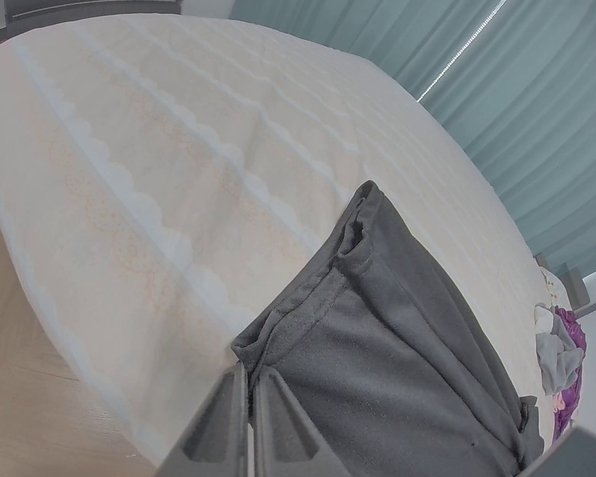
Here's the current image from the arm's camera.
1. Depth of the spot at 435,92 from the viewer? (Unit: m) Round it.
1.23
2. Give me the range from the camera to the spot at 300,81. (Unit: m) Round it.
0.34
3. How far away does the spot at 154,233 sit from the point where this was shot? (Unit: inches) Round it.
4
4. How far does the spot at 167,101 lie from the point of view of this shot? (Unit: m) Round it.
0.16
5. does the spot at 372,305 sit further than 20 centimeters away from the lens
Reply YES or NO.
NO
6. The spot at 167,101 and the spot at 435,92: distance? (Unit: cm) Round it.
163
